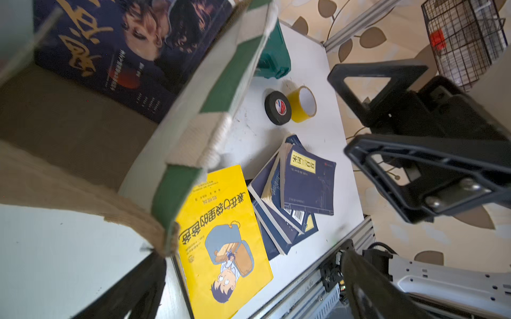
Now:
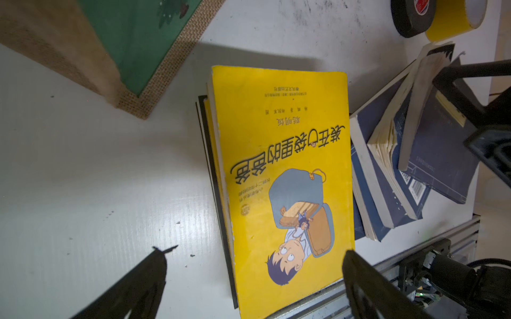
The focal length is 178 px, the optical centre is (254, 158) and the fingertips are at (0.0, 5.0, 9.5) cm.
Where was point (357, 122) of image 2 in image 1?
[252, 188]
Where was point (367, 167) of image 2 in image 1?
[265, 210]
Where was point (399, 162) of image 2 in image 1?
[280, 203]
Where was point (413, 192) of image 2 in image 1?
[296, 217]
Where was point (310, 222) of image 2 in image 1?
[235, 255]
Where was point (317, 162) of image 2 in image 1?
[232, 217]
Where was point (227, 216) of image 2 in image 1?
[180, 265]
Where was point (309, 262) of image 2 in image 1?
[240, 282]
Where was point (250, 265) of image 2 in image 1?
[200, 294]
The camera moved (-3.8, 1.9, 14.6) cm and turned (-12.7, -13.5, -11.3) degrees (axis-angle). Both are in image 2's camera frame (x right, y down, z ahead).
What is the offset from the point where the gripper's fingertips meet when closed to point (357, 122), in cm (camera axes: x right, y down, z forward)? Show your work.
Same point in image 1: (252, 188)
Lens distortion: small
Corrected for the turn = (252, 188) rotated by (12.7, 13.5, 11.3) degrees = (292, 152)
Shift in x = 292 - 357 = -65 px
Pixels from centre = 292 - 254 = 38 px
Depth = (focal length * move right - pixels from centre * move ahead) / shift = (178 * (-3.8) - 38 * 14.6) / (-65) = (-676.4 - 554.8) / (-65) = -1231.2 / (-65) = 18.9 cm
Right of the camera: about 10.9 cm
Down from the camera: about -3.6 cm
Offset = (right, down, depth) - fingertips = (10.9, -3.6, 18.9) - (0.0, 5.0, 9.5) = (10.9, -8.6, 9.4) cm
Between the fingers? no
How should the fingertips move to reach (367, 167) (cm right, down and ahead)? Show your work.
Same point in image 1: (265, 210)
Lens distortion: small
Corrected for the turn = (265, 210) rotated by (12.7, 13.5, 11.3) degrees = (300, 176)
Shift in x = 300 - 367 = -67 px
Pixels from centre = 300 - 254 = 46 px
Depth = (focal length * move right - pixels from centre * move ahead) / shift = (178 * (-3.8) - 46 * 14.6) / (-67) = (-676.4 - 671.6) / (-67) = -1348 / (-67) = 20.1 cm
Right of the camera = (x - centre x) * depth / focal length = (367 - 254) * 20.1 / 178 = 12.8 cm
Down from the camera = (y - centre y) * depth / focal length = (167 - 158) * 20.1 / 178 = 1.0 cm
Offset = (right, down, depth) - fingertips = (12.8, 1.0, 20.1) - (0.0, 5.0, 9.5) = (12.8, -4.0, 10.6) cm
Between the fingers? no
